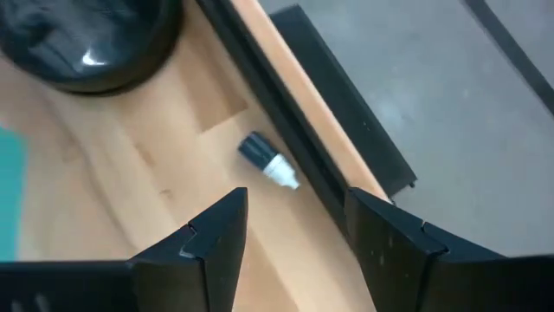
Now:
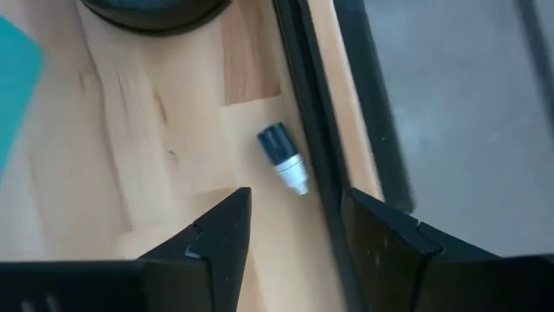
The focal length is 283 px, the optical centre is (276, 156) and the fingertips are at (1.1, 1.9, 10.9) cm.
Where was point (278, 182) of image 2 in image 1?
[271, 185]
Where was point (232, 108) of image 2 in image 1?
[209, 134]
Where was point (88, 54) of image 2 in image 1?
[64, 129]
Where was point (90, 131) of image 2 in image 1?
[86, 196]
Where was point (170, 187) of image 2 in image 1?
[173, 223]
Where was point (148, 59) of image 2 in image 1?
[119, 115]
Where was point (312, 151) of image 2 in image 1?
[291, 148]
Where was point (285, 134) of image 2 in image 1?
[262, 140]
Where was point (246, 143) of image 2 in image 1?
[231, 160]
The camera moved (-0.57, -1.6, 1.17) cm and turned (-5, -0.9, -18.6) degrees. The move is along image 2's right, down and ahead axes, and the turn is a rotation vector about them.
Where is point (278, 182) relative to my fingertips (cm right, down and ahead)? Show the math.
Same point in image 1: (271, 185)
Lens distortion: small
Without the rotation = (271, 185) rotated by (5, 0.9, 18.6) degrees = (270, 158)
Shift in y = 158 - 182 = -24 px
Pixels from centre = 158 - 156 = 2 px
Depth = (focal length × move down - pixels from centre × move ahead) / shift = (283 × (-1.6) - 2 × 1.17) / (-24) = (-452.8 - 2.34) / (-24) = -455.14 / (-24) = 19.0 cm
Right of the camera = (x - centre x) × depth / focal length = (278 - 276) × 19.0 / 283 = 0.1 cm
Down from the camera = (y - centre y) × depth / focal length = (182 - 156) × 19.0 / 283 = 1.7 cm
From the fingertips = (right, down, depth) - fingertips = (0.1, 1.7, 19.0) - (1.1, 1.9, 10.9) = (-1.0, -0.2, 8.1) cm
If I closed now, would that point be between the fingertips? no
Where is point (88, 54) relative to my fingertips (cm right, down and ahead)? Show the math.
Same point in image 1: (64, 129)
Lens distortion: small
Without the rotation = (64, 129) rotated by (5, 0.9, 18.6) degrees = (90, 38)
Shift in y = 38 - 54 = -16 px
Pixels from centre = 38 - 156 = -118 px
Depth = (focal length × move down - pixels from centre × move ahead) / shift = (283 × (-1.6) - (-118) × 1.17) / (-16) = (-452.8 - (-138.06)) / (-16) = -314.74 / (-16) = 19.7 cm
Right of the camera ≈ -13.2 cm
Down from the camera ≈ -7.2 cm
From the fingertips = (right, down, depth) - fingertips = (-13.2, -7.2, 19.7) - (1.1, 1.9, 10.9) = (-14.3, -9.1, 8.8) cm
If I closed now, would that point be between the fingertips? no
